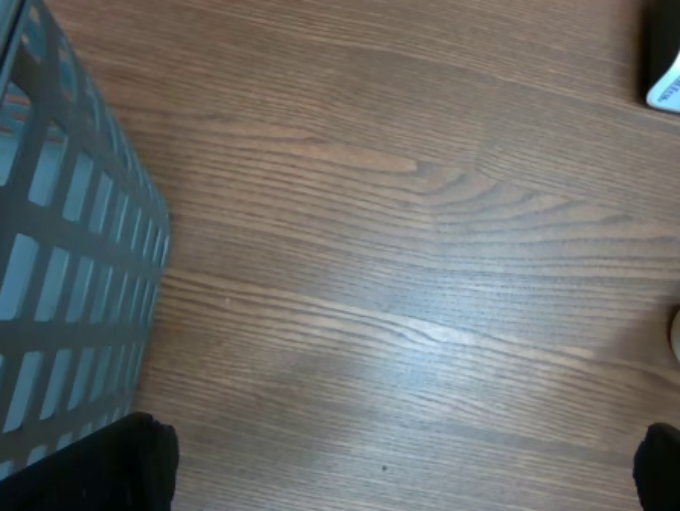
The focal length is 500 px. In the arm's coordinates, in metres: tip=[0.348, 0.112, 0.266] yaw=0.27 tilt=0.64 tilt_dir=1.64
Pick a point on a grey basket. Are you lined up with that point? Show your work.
Grey basket: at (40, 231)
Where the gripper would land if lowered vertically: (342, 375)
Error right in the image ~ -0.103 m
Error up in the image ~ 0.054 m
Image right, in the arm's axes = (cos(yaw), sin(yaw)) = (cos(0.27), sin(0.27)) = (0.964, 0.267)
Image up, in the arm's axes = (-sin(yaw), cos(yaw)) = (-0.267, 0.964)
Move = error right * image right + error up * image up = -0.103 * (0.964, 0.267) + 0.054 * (-0.267, 0.964) = (-0.114, 0.025) m
Target = tip + move = (0.348, 0.112) + (-0.114, 0.025) = (0.234, 0.137) m
Distance to move = sqrt((-0.114)**2 + 0.025**2) = 0.117 m
Lined up (within 0.02 m)? 0.117 >= 0.02, so no
